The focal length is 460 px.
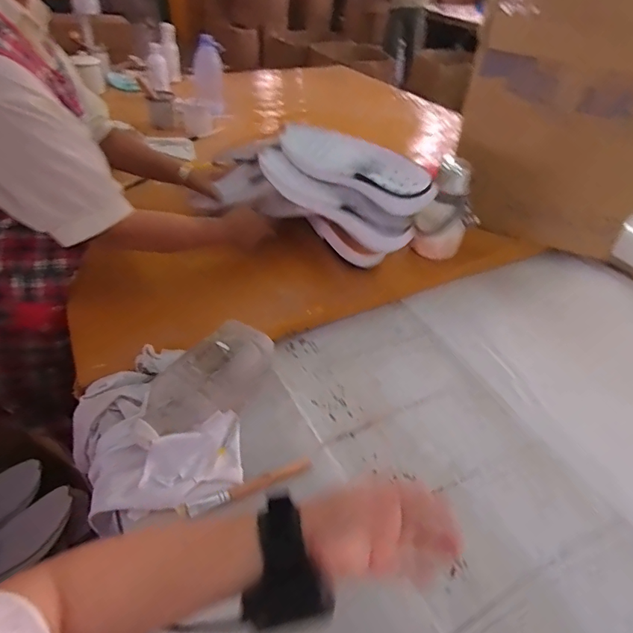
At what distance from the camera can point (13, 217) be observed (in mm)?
677

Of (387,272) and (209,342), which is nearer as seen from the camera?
(209,342)

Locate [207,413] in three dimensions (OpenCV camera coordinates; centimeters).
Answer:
(-14.5, 12.9, 61.0)

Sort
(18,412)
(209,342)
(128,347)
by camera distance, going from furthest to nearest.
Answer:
(18,412) > (128,347) > (209,342)

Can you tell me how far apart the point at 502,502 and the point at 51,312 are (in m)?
0.754

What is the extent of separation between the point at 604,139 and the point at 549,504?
642 millimetres

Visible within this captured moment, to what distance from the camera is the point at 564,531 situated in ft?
1.865

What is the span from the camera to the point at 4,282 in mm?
734

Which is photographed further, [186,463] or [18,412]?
[18,412]

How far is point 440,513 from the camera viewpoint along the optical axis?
0.412 meters

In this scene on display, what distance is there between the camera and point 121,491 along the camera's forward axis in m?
0.541

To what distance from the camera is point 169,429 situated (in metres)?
0.583

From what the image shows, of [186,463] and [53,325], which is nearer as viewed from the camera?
[186,463]

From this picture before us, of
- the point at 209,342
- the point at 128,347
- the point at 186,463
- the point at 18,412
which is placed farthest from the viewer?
the point at 18,412

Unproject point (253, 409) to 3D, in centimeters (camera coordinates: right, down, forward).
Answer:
(-8.9, 13.2, 64.7)

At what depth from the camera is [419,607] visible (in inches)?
18.30

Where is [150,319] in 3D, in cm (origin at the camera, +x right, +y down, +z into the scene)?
(-28.0, 0.6, 76.9)

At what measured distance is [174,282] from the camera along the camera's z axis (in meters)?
0.792

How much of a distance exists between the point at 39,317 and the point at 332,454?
0.538 metres

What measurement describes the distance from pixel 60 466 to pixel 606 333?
110.7 cm

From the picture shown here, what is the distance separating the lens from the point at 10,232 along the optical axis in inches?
27.84

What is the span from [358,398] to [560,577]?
0.329m

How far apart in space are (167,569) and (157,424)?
21.9cm
